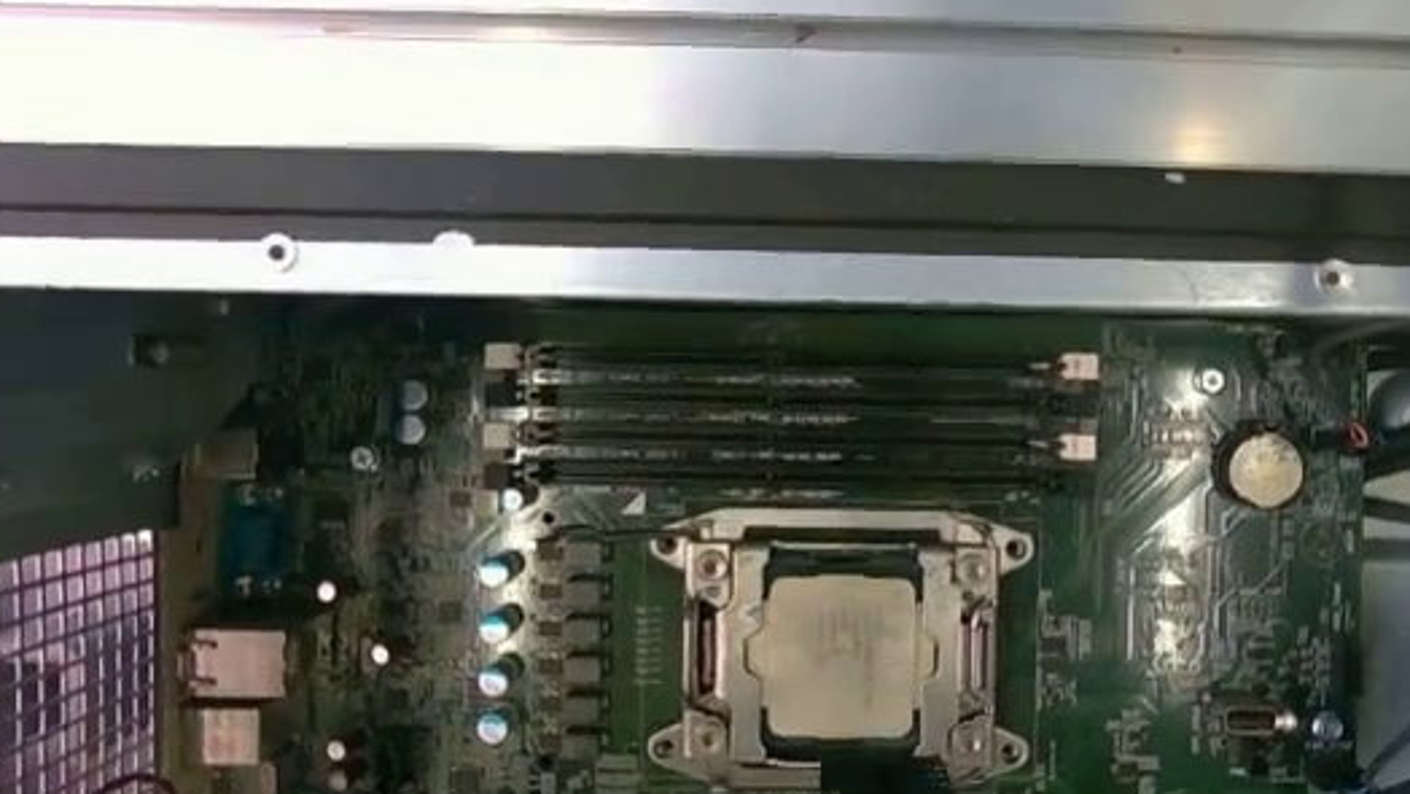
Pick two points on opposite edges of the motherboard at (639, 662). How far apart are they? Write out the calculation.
Real span: about 30.5 cm
Endpoints: (184, 662), (1354, 662)
Span in the image = 1354 - 184 = 1170 px
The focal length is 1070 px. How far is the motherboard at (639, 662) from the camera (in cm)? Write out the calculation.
Distance = focal length * real span / span in the image = 1070 * 30.5 / 1170 = 27.9 cm
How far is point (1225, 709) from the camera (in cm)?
29.2
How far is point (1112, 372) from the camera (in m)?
0.292
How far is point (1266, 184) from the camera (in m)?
0.140
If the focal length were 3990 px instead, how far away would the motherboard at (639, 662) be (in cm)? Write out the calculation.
Distance = focal length * real span / span in the image = 3990 * 30.5 / 1170 = 104.0 cm
